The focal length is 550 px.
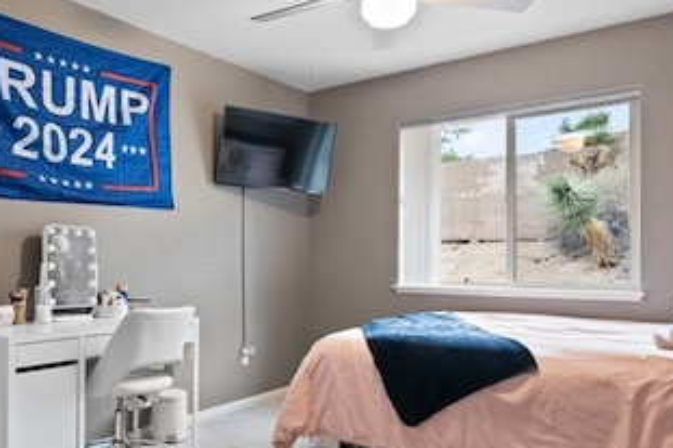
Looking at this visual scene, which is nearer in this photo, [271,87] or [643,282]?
[643,282]

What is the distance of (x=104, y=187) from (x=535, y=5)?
271 cm

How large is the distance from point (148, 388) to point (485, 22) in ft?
9.56

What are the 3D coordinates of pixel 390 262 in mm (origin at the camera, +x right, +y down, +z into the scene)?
(406, 334, 4510)

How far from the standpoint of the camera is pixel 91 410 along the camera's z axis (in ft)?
9.85

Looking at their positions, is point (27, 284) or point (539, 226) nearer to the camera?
point (27, 284)

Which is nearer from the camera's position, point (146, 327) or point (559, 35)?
point (146, 327)

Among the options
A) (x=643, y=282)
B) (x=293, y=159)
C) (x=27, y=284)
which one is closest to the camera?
(x=27, y=284)

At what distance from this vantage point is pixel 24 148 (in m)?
2.82

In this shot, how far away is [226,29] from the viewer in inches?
142

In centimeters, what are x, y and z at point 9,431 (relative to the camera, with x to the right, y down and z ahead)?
(-136, 87, 212)

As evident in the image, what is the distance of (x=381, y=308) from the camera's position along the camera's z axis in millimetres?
4525

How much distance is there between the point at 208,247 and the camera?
3.91 metres

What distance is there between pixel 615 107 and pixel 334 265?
7.62 feet

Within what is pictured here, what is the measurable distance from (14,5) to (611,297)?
12.7 feet

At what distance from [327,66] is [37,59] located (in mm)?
2121

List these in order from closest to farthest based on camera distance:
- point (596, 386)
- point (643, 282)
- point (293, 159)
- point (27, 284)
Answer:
point (596, 386), point (27, 284), point (643, 282), point (293, 159)

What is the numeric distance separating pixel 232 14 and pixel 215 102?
0.81 m

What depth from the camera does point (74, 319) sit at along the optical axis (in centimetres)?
275

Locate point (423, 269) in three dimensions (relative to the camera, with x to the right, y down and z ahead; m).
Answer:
(0.67, 0.39, 4.55)

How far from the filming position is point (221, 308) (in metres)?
3.99

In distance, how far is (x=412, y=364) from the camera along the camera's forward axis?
2543mm

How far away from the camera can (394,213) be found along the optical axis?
178 inches
